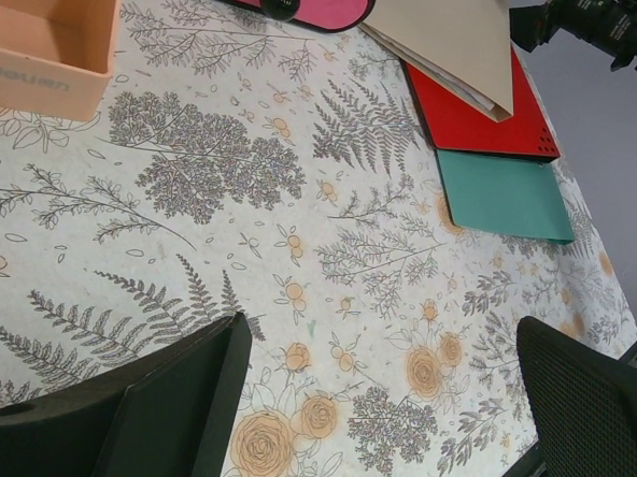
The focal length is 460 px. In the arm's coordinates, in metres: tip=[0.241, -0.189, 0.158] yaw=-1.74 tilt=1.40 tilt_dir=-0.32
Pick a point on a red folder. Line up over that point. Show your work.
Red folder: pixel (462, 129)
Going straight down, the gripper lands at: (199, 391)
Offset right in the picture ≈ 0.224 m
Offset up in the picture ≈ 0.311 m
Picture right, in the arm's axes = (cos(yaw), sin(yaw)) = (cos(-1.74), sin(-1.74)) = (-0.168, -0.986)
Picture up, in the arm's axes = (-sin(yaw), cos(yaw)) = (0.986, -0.168)
Move = offset right × picture right + offset up × picture up = 0.224 × (-0.168, -0.986) + 0.311 × (0.986, -0.168) = (0.269, -0.273) m
Goal = tip + move = (0.241, -0.189) + (0.269, -0.273) = (0.510, -0.462) m
Distance to move = √(0.269² + (-0.273)²) = 0.383 m
Already lined up (within 0.02 m)? 0.383 ≥ 0.02, so no
